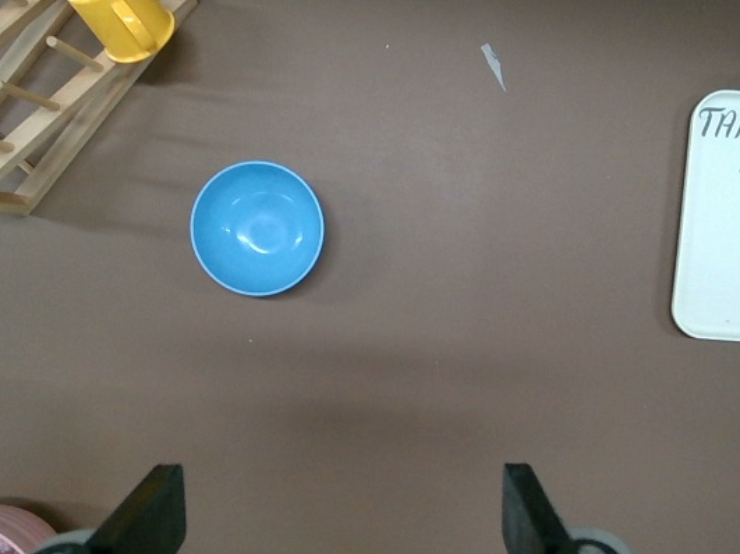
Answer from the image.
**Report the depth value at the spot at pixel (x=170, y=213). Report lengths in cm.**
Somewhere near 59.7 cm.

**Could you tell me how far apart the spot at pixel (x=21, y=330) and the spot at pixel (x=450, y=148) really are, in cm?**
It comes to 52.2 cm.

**If you stretched a string from the spot at pixel (x=273, y=382) straight to the spot at pixel (x=170, y=213), how long would it be, in cm?**
About 21.8 cm apart.

**Estimate how far from the lens the spot at pixel (x=443, y=398) is. Report lengths in cm.**
Somewhere near 59.6 cm.

**How far apart, point to point, are the spot at pixel (x=443, y=398) and the spot at pixel (x=333, y=56), in cm?**
Around 39.2 cm, point to point.

**In this picture, how far from the camera is the spot at pixel (x=273, y=382), in cm?**
Somewhere near 60.3 cm.

